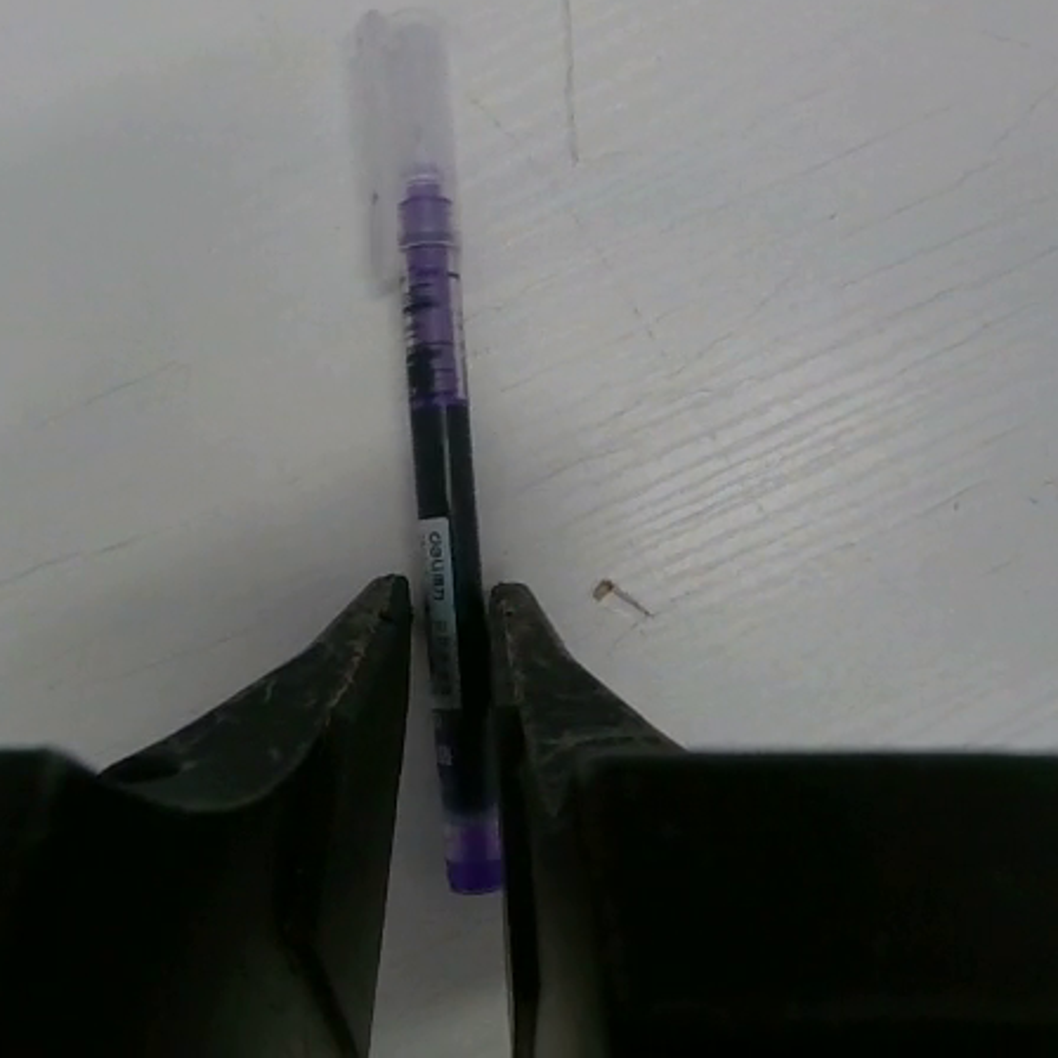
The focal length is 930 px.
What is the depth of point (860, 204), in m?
0.152
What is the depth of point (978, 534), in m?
0.148
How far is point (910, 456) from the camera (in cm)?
15.0
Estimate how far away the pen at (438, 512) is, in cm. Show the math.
Actual size: about 14.4 cm
Edges: (398, 15), (469, 891)
Size in the image = sqrt((469 - 398)^2 + (891 - 15)^2) = 879 px
Depth = focal length * actual size / size in the image = 930 * 14.4 / 879 = 15.2 cm
